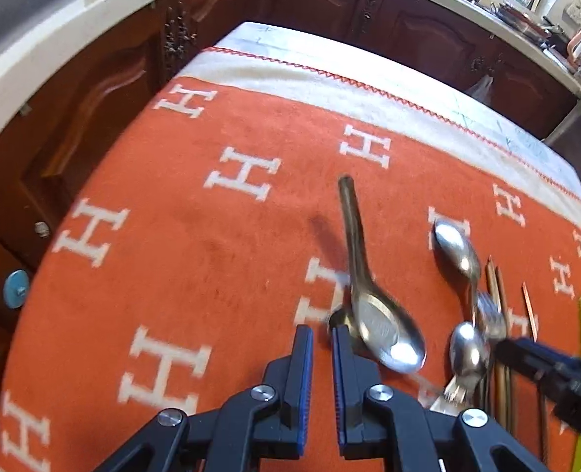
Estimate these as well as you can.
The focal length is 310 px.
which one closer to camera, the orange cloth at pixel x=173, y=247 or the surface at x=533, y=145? I'd say the orange cloth at pixel x=173, y=247.
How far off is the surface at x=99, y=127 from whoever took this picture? Close to 31.1 centimeters.
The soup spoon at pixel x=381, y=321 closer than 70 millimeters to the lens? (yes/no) No
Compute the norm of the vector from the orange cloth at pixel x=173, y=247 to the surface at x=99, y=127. The distance is about 25.4 centimeters.
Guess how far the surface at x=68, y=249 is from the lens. Somewhere near 16.9 centimeters.
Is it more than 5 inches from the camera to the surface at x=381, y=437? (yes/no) No
